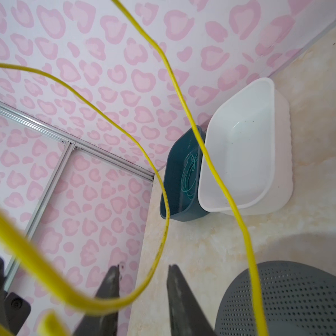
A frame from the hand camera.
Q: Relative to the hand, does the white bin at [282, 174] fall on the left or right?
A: right
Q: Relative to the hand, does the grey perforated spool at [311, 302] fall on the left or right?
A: right
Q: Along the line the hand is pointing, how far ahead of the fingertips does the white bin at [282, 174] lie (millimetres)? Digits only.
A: 182
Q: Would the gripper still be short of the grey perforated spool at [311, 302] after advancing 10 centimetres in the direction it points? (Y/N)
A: N
